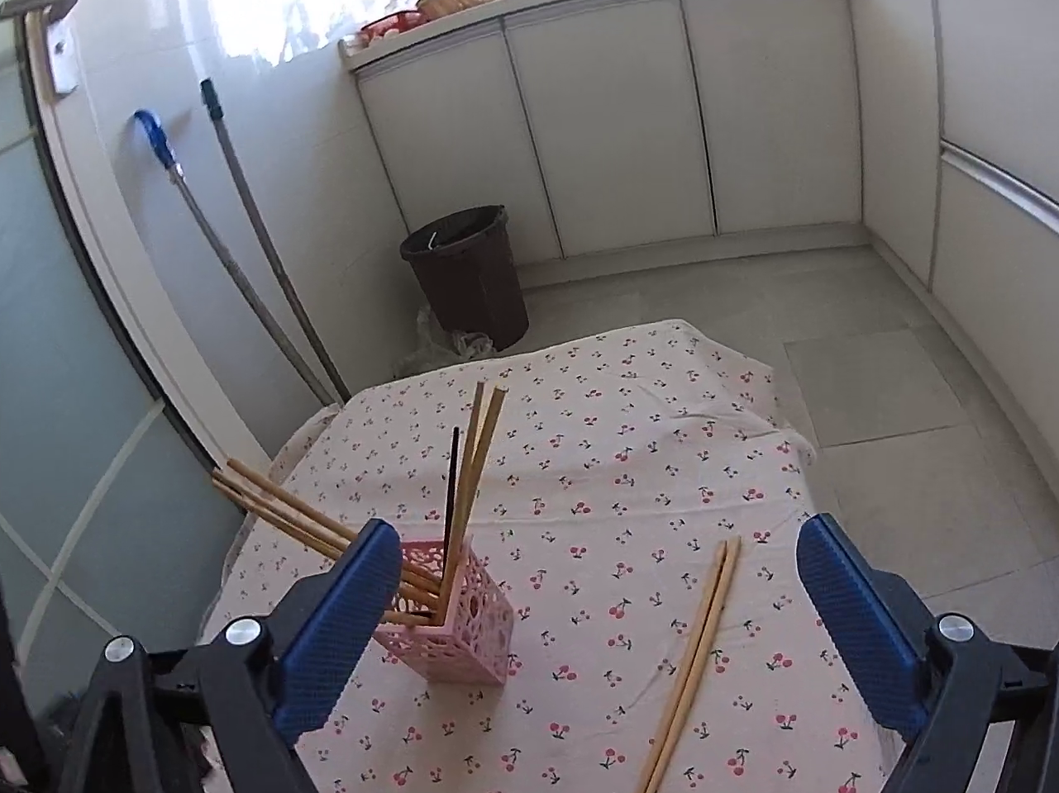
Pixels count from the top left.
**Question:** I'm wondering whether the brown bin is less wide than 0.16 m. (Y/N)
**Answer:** N

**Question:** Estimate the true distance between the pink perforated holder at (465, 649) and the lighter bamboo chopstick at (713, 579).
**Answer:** roughly 0.188 m

